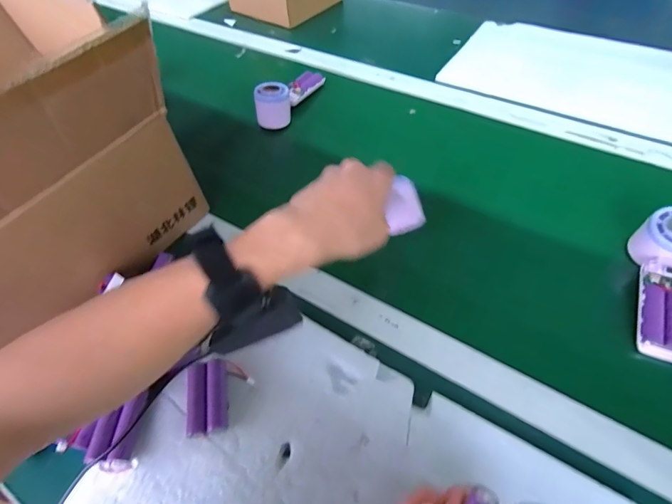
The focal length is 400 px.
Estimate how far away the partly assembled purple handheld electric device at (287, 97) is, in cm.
68.2
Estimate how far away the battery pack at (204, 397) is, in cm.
37.3
